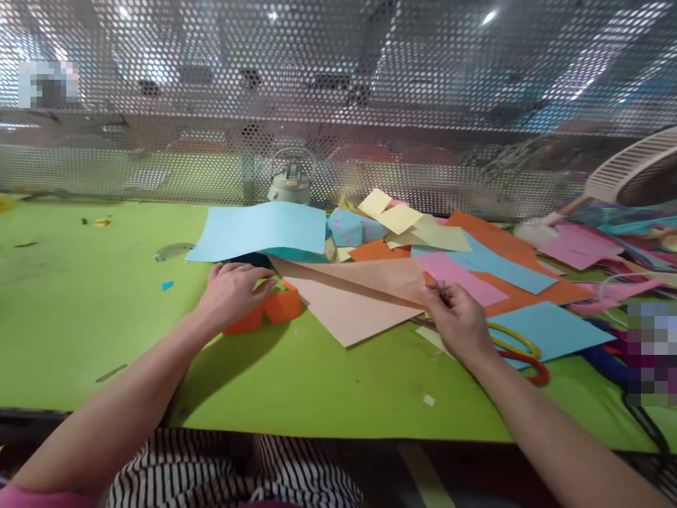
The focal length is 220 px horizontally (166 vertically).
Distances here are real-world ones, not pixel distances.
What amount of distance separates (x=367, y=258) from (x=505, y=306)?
24.8 cm

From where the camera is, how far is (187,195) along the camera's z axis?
605 millimetres

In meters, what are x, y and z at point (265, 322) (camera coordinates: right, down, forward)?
(-0.108, 0.136, 0.319)

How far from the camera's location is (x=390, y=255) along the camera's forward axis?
1.705 ft

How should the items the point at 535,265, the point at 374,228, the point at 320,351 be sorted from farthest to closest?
the point at 535,265 → the point at 374,228 → the point at 320,351

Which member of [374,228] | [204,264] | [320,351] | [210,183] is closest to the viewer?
[320,351]

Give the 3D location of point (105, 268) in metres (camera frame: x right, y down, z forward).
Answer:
(-0.439, 0.039, 0.324)

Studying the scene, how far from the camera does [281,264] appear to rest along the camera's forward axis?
427mm

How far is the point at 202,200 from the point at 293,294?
517mm

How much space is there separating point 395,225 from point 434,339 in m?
0.266

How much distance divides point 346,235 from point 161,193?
1.996 ft

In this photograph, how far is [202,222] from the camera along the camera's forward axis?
1.642ft

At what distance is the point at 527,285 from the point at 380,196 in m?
0.360

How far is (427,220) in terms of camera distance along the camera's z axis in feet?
2.016

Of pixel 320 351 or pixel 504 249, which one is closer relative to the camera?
pixel 320 351

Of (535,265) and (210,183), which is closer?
(535,265)

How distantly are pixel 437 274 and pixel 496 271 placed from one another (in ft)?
0.437

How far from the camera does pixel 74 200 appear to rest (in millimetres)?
463

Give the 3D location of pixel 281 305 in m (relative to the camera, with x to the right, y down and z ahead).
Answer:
(-0.085, 0.105, 0.332)

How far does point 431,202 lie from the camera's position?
0.873 meters

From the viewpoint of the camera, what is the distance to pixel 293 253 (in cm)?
42.2

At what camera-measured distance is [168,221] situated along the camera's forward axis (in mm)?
476
